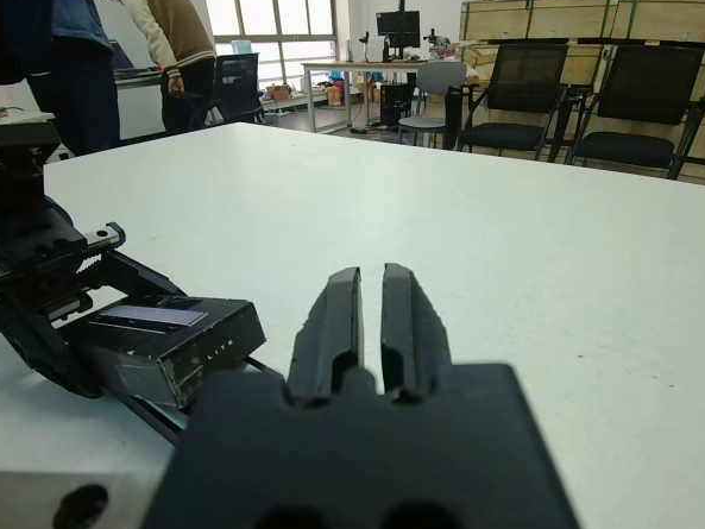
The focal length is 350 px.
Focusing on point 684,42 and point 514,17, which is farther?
point 514,17

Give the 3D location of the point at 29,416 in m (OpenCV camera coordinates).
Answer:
(-0.180, 0.084, 0.193)

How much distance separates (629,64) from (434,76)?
47.65 inches

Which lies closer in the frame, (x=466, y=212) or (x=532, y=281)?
(x=532, y=281)

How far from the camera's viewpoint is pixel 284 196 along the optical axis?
18.46 inches

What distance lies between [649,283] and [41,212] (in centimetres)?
41.8

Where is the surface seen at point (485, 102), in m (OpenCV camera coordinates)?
(0.974, -1.178, 2.623)

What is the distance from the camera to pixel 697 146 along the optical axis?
210.4 centimetres

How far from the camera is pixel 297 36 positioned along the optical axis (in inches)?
177.76

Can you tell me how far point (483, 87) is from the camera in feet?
8.766

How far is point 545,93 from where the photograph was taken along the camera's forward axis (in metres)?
2.323

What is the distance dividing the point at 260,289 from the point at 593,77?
3.071 meters

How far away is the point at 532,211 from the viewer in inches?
15.29

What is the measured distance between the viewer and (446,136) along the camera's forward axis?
2514mm

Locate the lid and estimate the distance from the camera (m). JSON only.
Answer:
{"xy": [170, 328], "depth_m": 0.174}

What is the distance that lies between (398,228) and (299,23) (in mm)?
5076

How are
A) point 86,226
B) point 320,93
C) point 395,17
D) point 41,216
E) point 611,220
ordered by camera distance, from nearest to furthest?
point 41,216 → point 611,220 → point 86,226 → point 395,17 → point 320,93

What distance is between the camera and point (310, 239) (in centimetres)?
36.0
